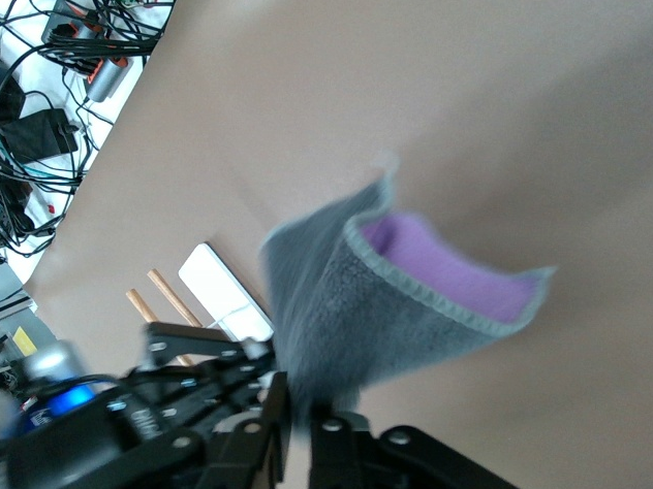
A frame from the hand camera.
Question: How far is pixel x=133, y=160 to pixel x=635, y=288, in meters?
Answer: 0.737 m.

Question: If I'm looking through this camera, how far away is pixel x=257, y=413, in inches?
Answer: 5.6 in.

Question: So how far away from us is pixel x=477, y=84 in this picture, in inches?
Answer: 16.0 in.

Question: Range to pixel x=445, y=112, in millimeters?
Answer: 429 mm.

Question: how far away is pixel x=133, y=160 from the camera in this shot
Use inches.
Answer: 27.3 in.

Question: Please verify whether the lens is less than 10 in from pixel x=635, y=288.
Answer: No.

